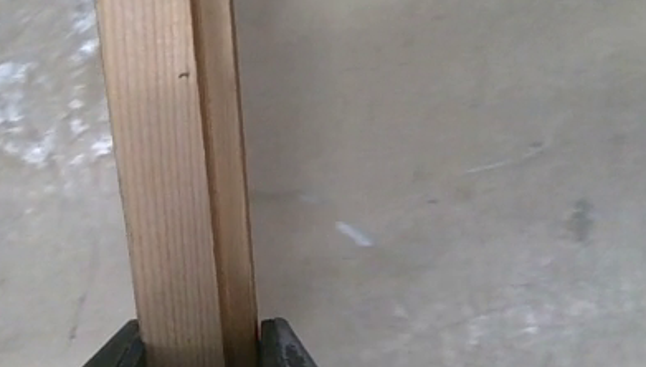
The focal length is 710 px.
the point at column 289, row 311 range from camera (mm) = 170
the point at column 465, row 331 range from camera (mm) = 174
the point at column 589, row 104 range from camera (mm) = 165
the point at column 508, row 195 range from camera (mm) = 168
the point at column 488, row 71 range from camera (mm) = 162
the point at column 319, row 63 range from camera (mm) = 159
